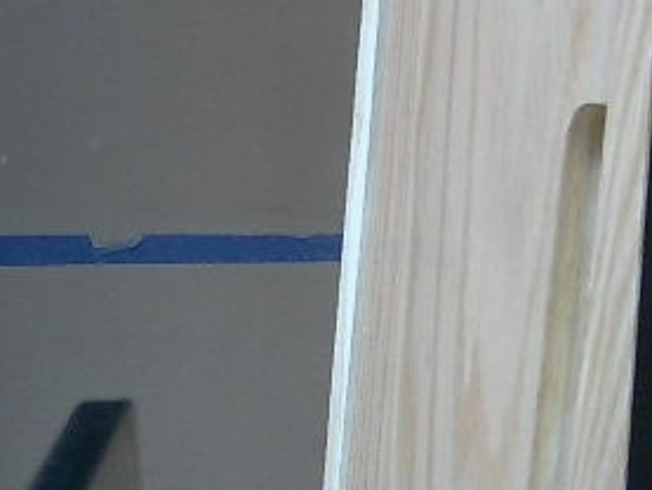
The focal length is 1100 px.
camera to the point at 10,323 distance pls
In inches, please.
13.9 inches.
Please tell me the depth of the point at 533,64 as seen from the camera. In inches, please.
9.9 inches.
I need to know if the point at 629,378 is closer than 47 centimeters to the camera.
Yep.
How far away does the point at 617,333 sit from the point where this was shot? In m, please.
0.217 meters.
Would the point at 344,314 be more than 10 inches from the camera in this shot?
Yep.
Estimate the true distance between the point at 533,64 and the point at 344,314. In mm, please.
149 millimeters.
